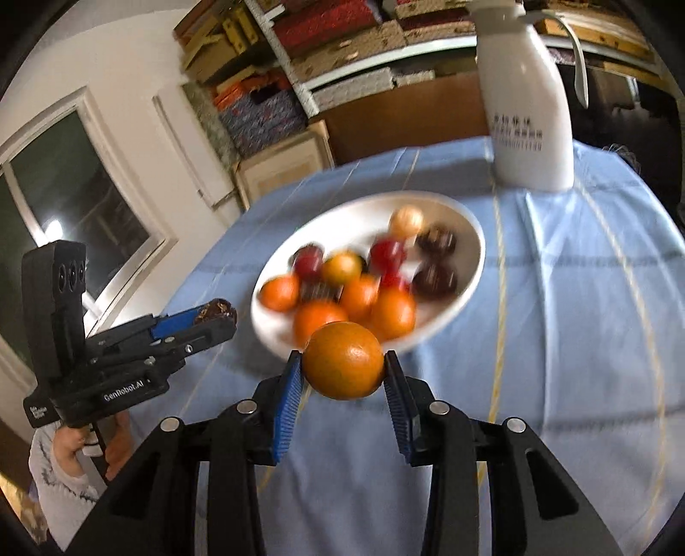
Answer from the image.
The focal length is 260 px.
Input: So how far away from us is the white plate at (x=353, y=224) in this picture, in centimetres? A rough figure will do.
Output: Maybe 36 centimetres.
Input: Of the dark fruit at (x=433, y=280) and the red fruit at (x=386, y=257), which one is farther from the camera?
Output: I'd go with the red fruit.
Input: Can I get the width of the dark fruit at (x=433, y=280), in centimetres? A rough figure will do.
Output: About 4 centimetres.
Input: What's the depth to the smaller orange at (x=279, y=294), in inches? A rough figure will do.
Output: Its depth is about 11 inches.
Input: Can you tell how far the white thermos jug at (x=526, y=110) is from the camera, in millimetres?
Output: I'd estimate 214 millimetres.
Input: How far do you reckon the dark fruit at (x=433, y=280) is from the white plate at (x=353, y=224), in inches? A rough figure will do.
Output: Estimated: 7 inches.
